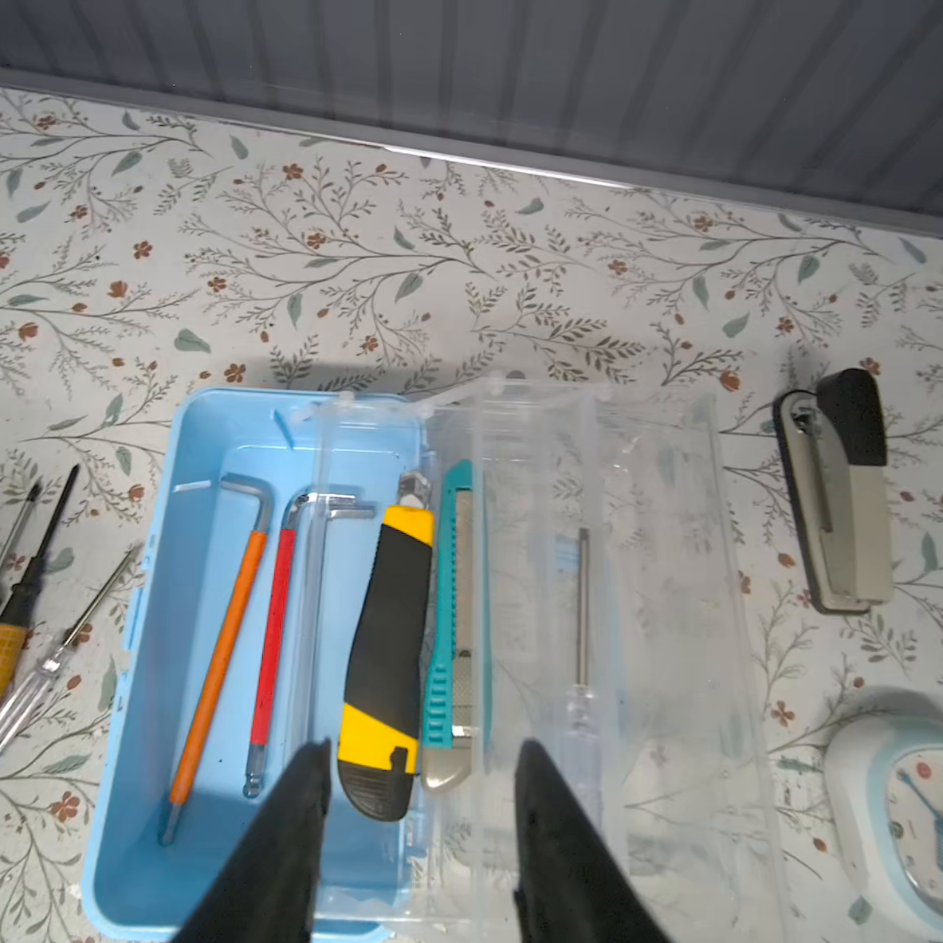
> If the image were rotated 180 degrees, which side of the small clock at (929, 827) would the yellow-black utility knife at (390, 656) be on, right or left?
right
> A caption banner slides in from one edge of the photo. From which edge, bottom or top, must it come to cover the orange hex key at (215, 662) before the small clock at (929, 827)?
top
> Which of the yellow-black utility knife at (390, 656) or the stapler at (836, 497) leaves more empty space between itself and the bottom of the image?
the stapler
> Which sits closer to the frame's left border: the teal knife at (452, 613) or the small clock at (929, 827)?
the teal knife
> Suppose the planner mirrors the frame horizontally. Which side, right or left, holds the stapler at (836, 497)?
left
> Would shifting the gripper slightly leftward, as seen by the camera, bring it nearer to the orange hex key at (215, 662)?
yes
